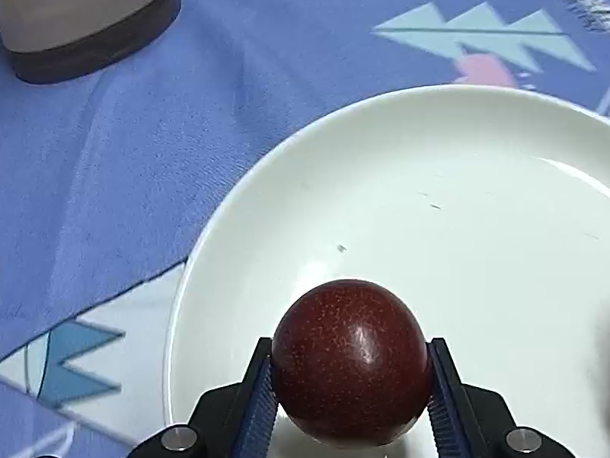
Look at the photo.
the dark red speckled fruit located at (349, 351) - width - 3.5 cm
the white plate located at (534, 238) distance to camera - 20.5 cm
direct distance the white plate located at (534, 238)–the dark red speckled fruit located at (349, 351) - 13.9 cm
